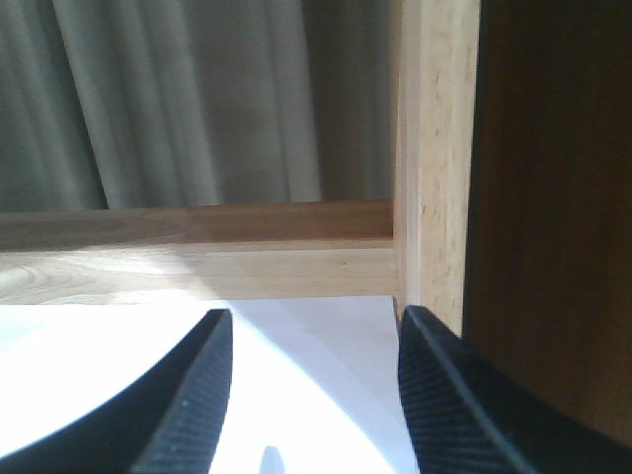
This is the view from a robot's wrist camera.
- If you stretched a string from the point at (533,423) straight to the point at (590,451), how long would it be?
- 8 mm.
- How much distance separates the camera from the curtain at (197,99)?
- 610 mm.
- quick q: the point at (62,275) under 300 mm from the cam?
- No.
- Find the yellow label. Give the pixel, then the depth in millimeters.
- No yellow label in this image.
